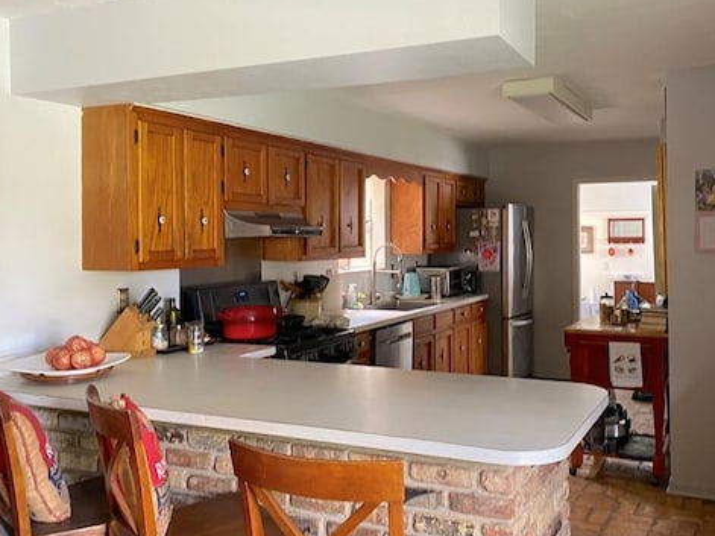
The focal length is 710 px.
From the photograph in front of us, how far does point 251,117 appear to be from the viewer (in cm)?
380

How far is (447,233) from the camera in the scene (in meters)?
6.43

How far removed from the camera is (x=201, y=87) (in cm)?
269

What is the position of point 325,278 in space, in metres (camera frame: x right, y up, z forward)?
(-0.21, -0.07, 4.78)

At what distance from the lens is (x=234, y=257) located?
4296 millimetres

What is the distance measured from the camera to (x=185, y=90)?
108 inches

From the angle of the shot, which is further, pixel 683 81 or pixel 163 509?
pixel 683 81

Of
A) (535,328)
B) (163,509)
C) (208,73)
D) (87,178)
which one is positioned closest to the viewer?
(163,509)

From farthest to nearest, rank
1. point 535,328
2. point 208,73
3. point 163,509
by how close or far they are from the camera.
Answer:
point 535,328 → point 208,73 → point 163,509

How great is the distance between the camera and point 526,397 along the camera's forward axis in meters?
2.26

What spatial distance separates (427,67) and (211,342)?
205 cm

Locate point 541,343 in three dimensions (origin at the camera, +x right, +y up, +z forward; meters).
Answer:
(1.84, -0.76, 7.09)

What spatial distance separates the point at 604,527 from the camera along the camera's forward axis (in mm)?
3518

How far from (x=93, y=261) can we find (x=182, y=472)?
4.09 ft

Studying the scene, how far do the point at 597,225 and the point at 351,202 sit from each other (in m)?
4.94

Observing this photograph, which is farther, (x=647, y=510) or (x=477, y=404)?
(x=647, y=510)

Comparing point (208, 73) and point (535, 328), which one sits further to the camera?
point (535, 328)

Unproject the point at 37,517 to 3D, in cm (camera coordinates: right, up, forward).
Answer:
(-88, -69, 206)

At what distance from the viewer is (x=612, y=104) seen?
4.77 meters

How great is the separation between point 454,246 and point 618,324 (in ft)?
7.57

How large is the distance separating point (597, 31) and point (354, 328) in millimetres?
2278

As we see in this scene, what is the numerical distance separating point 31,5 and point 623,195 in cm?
744

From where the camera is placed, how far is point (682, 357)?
3.82m
